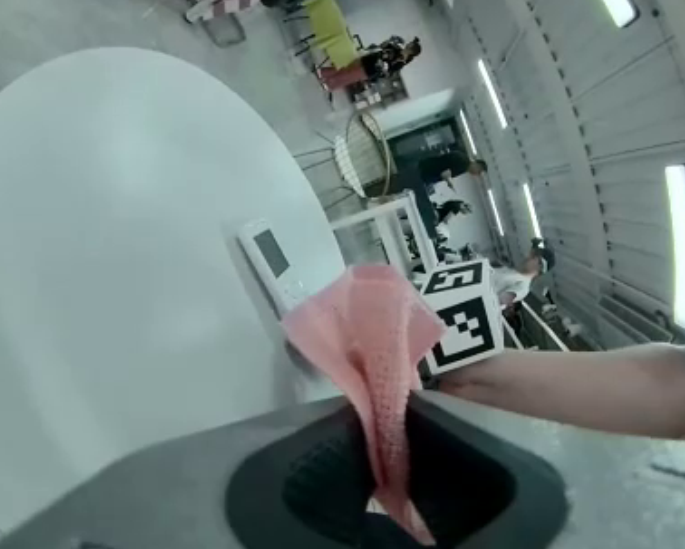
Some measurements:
Point <517, 62> lies at roughly 279 cm from the camera.
Point <620, 144> lies at roughly 167 cm from the camera.
Point <511, 120> lies at roughly 361 cm from the camera.
Point <191, 151> lies at roughly 22 cm from the camera.
